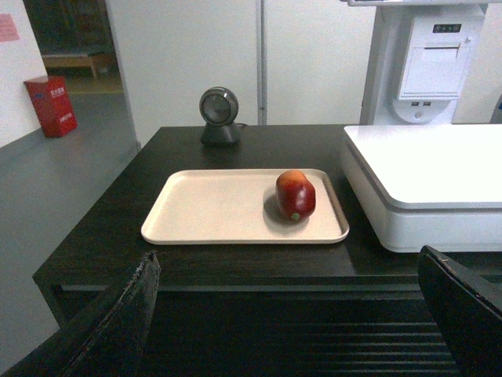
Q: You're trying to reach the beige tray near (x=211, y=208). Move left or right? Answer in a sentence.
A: Relative to the end effector, the beige tray near (x=211, y=208) falls on the left.
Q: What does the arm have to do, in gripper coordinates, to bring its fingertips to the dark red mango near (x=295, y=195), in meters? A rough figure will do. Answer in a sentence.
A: The gripper should go 0.05 m right, 0.16 m down and 0.32 m forward.
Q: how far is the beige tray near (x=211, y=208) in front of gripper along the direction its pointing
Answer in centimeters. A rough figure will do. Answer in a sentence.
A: Only counting the approach direction, the beige tray near (x=211, y=208) is forward of the fingertip plane by 36 cm.
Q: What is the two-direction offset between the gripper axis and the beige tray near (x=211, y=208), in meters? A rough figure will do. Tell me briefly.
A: Move 0.09 m left and 0.21 m down.
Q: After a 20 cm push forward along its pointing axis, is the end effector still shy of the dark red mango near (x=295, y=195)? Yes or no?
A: yes
